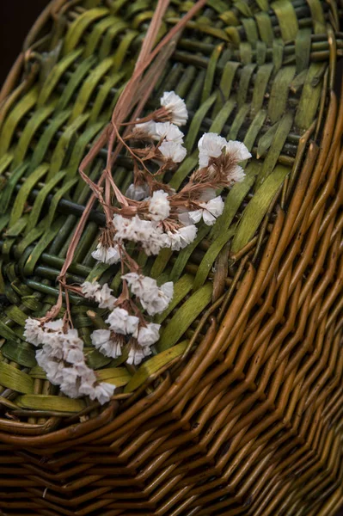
To grasp the dried flower sprig at (x=146, y=231), the gripper must open about 50 millimeters.
The dried flower sprig at (x=146, y=231) is at a depth of 331 millimeters.
